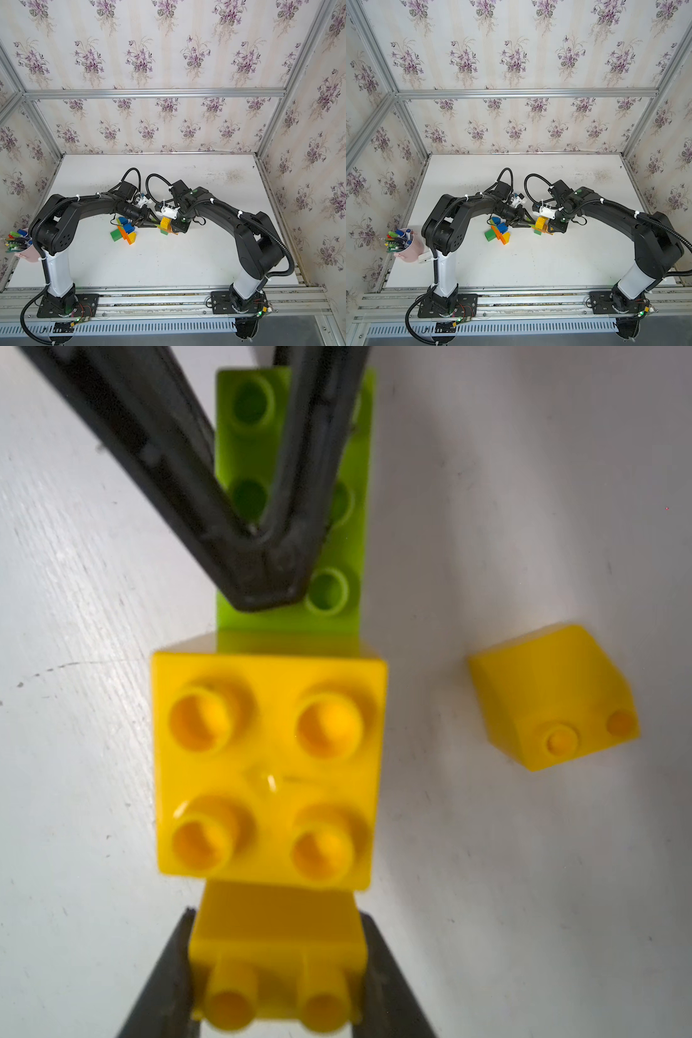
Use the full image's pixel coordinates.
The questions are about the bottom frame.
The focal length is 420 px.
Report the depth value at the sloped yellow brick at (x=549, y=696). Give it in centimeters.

13.6

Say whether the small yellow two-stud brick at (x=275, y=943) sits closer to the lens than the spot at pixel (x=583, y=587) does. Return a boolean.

True

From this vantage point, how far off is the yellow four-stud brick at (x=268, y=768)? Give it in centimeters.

6.5

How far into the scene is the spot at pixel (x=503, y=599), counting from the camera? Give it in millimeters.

155

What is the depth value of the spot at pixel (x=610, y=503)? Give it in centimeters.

15.4

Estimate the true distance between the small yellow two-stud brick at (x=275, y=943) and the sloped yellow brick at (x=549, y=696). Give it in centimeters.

10.3

